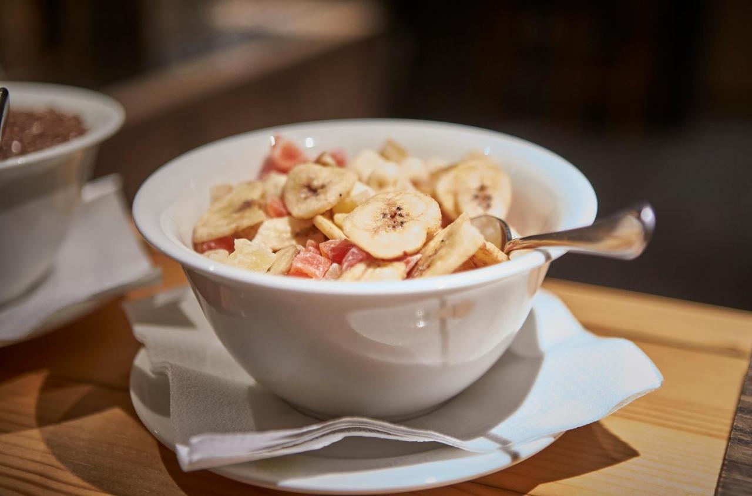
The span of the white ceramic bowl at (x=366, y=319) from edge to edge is 13 cm.
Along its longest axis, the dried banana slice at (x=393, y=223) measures 3 cm.
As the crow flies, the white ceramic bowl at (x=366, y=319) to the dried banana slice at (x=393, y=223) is 5 cm.
